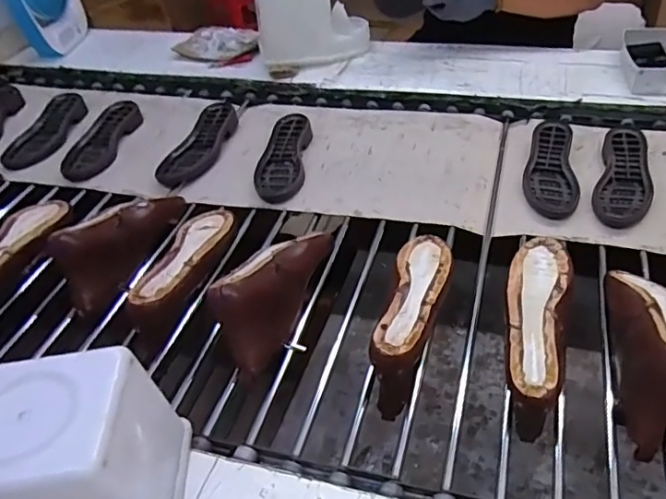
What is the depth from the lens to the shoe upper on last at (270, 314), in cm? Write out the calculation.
Edges: (331, 233), (232, 358)
Physical span across the view ≈ 22.0 cm
Span in pixels = √((331 - 232)² + (358 - 233)²) = 159 px
Focal length ≈ 550 px
Depth = focal length × physical span / span in pixels = 550 × 22.0 / 159 = 76.1 cm
